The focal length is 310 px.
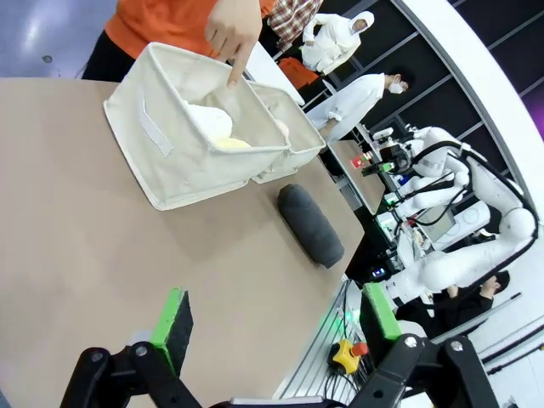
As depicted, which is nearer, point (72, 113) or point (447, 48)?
point (72, 113)

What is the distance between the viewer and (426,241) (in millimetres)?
2778

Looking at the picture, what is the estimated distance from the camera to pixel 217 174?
453mm

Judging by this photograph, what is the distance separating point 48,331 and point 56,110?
30.7 centimetres

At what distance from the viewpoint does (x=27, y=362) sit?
0.626 ft

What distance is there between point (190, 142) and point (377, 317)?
0.327 meters

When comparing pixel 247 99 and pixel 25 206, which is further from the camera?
pixel 247 99

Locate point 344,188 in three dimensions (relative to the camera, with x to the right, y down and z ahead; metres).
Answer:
(0.502, -0.141, 2.068)

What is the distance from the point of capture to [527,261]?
271.5cm

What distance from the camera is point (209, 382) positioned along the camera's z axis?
0.338 meters

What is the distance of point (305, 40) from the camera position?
110.04 inches

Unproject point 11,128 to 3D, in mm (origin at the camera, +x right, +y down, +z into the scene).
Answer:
(-331, -102, 282)

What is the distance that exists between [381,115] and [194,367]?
4178 mm

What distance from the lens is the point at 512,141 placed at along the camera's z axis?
9.961 feet

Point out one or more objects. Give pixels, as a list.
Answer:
- pale yellow towel [235,144]

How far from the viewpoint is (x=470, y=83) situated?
10.375ft

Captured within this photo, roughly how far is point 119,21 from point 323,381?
104.1cm

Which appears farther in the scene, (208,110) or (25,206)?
(208,110)
